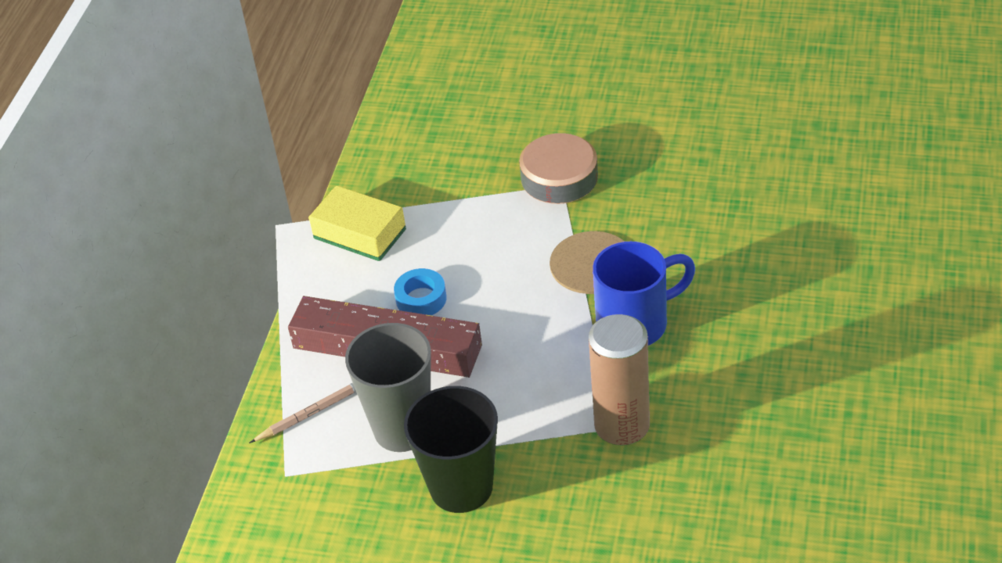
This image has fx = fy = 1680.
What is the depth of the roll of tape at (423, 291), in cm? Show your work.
Real size ≈ 5.4 cm
Edges: (394, 291), (445, 291)
Size in pixels = 445 - 394 = 51 px
Distance from the camera = focal length · real size / size in pixels = 1680 · 5.4 / 51 = 177.9 cm
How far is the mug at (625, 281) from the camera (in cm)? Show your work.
Real size ≈ 8.1 cm
Edges: (592, 266), (666, 300)
Size in pixels = √((666 - 592)² + (300 - 266)²) = 81 px
Distance from the camera = focal length · real size / size in pixels = 1680 · 8.1 / 81 = 168.0 cm
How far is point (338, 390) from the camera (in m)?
1.656
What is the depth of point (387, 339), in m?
1.586
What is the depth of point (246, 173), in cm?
251.7
